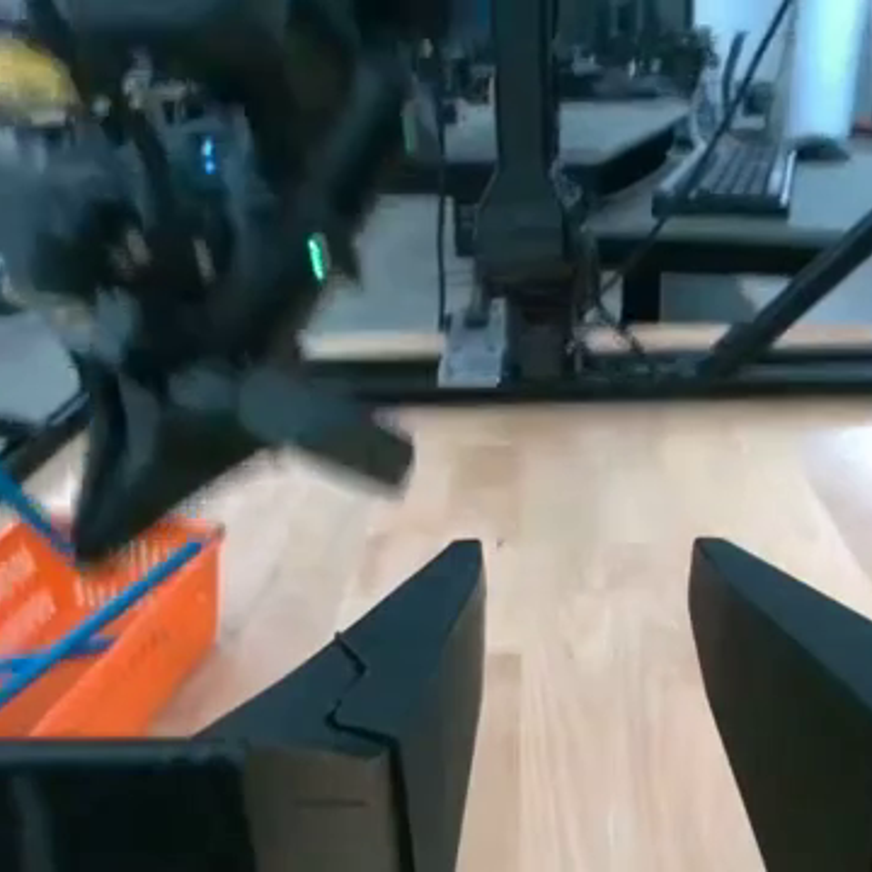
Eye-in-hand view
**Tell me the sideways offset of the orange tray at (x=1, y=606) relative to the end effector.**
My estimate is 261 mm left.

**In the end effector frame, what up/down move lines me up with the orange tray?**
Move 146 mm down.

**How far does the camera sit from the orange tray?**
372 mm, roughly.

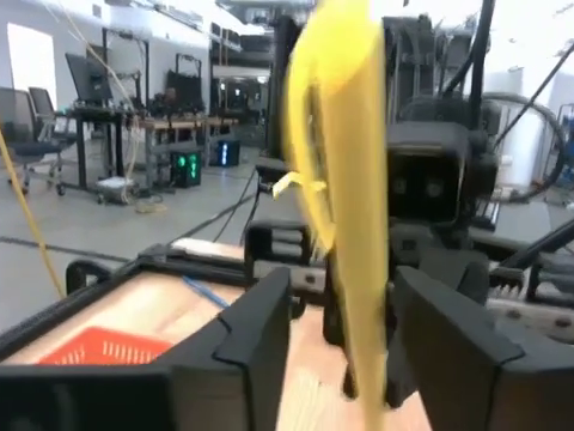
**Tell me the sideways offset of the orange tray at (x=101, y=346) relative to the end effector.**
My estimate is 223 mm left.

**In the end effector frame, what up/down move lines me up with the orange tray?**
Move 199 mm down.

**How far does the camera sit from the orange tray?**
389 mm, roughly.

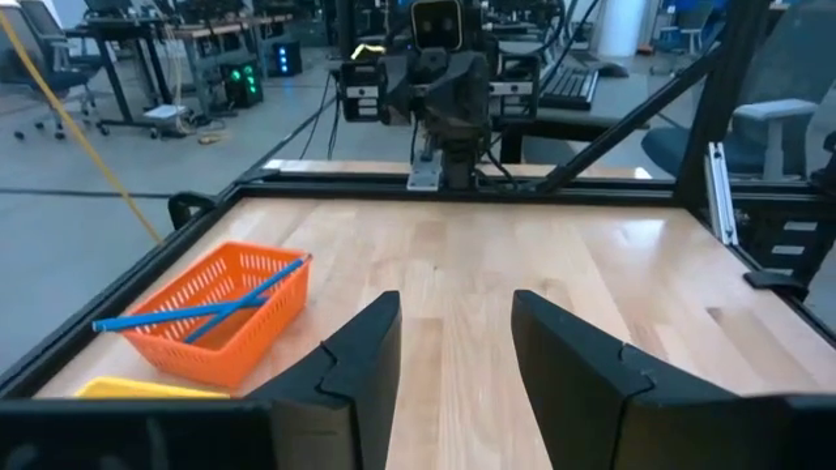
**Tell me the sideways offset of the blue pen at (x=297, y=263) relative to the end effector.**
My estimate is 139 mm left.

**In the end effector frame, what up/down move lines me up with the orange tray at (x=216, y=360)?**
Move 148 mm down.

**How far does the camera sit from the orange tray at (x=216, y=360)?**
331 mm, roughly.

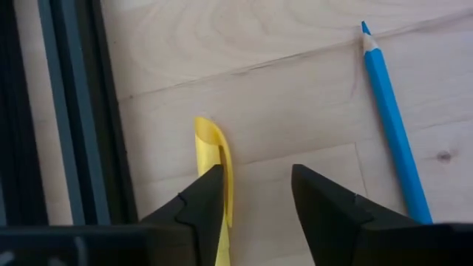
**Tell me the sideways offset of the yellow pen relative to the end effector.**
My estimate is 22 mm left.

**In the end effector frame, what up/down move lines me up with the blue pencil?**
Move 22 mm up.

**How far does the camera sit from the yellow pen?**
114 mm, roughly.

